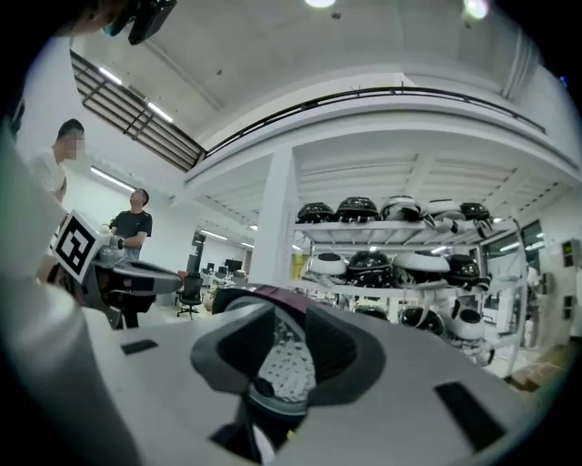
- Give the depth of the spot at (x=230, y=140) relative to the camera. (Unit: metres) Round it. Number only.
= 2.46
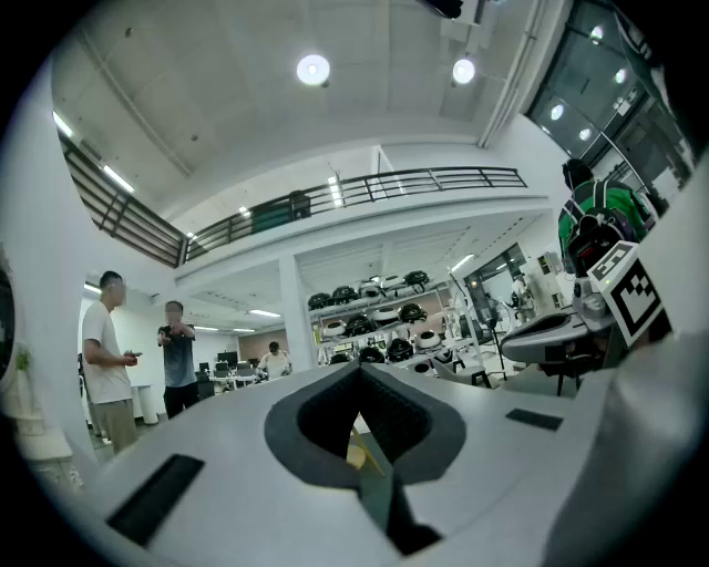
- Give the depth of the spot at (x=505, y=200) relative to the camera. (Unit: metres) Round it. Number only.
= 2.22
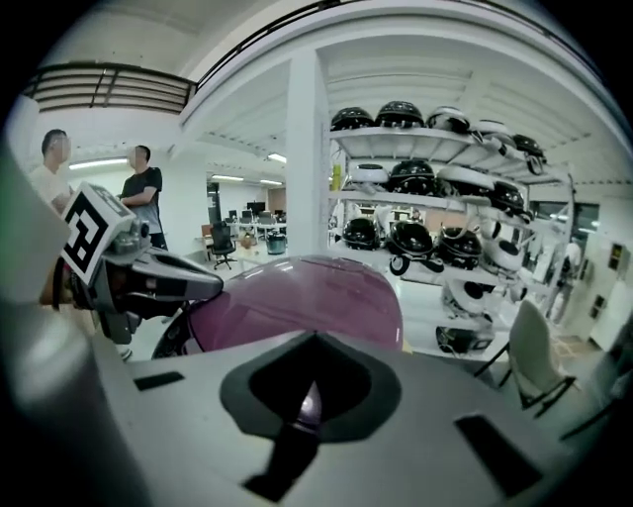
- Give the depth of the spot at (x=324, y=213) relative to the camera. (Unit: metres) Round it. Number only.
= 1.03
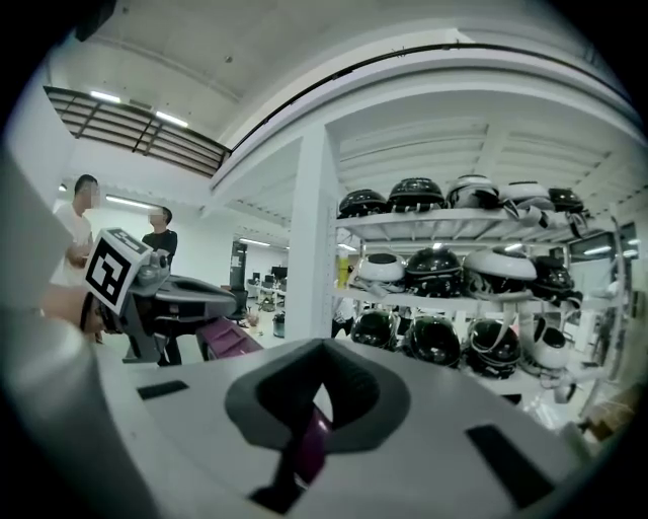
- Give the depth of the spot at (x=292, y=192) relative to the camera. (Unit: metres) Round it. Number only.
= 2.47
